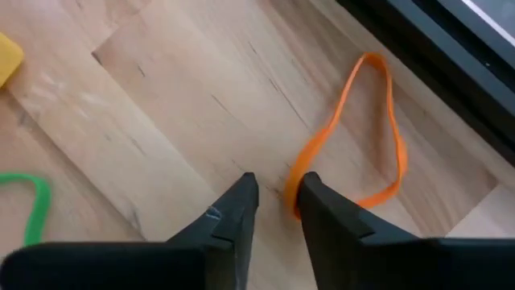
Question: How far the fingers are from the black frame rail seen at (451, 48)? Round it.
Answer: 3 inches

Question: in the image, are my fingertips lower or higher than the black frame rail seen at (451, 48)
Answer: lower

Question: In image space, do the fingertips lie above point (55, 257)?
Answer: yes

